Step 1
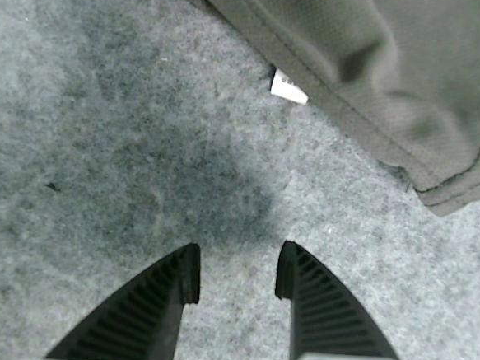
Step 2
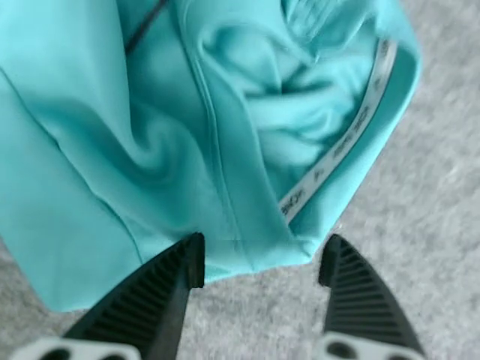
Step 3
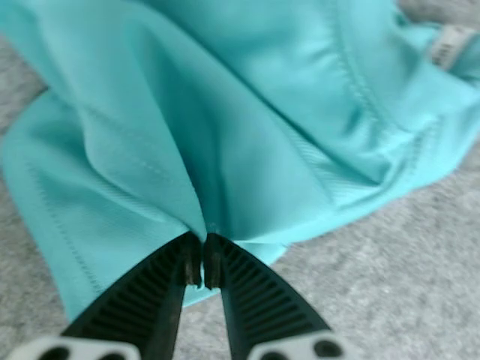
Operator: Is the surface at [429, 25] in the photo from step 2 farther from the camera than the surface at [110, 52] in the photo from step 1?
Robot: Yes
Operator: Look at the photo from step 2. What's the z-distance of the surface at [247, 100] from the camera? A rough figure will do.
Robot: ~14 cm
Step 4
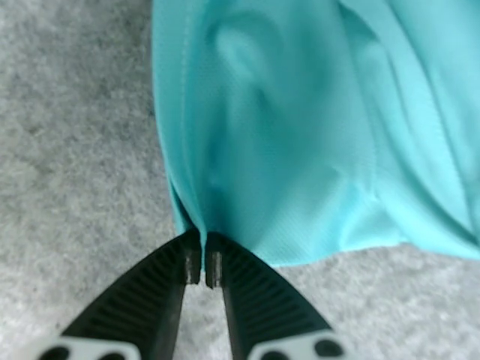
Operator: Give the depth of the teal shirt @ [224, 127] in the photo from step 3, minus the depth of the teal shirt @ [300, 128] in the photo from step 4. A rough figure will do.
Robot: 2 cm
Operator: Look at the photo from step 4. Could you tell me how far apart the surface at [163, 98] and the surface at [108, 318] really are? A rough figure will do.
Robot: ~7 cm
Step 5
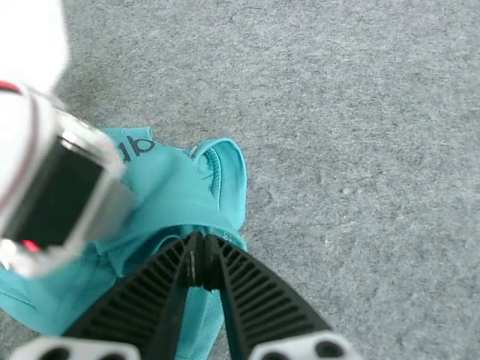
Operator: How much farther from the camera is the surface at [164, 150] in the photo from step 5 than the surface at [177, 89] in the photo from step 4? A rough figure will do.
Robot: 8 cm
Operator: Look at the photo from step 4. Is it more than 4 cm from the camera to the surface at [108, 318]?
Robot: Yes
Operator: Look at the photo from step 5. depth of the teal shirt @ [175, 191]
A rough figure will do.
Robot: ~17 cm
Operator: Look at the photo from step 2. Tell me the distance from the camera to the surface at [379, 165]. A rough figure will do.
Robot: ~16 cm
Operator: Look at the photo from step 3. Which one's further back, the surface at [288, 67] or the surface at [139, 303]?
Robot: The surface at [288, 67]
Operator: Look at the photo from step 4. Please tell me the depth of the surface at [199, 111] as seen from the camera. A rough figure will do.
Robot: ~11 cm
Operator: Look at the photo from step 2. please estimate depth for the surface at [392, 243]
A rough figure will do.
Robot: ~16 cm
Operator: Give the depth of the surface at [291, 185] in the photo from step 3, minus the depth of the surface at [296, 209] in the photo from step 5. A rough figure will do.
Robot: -8 cm
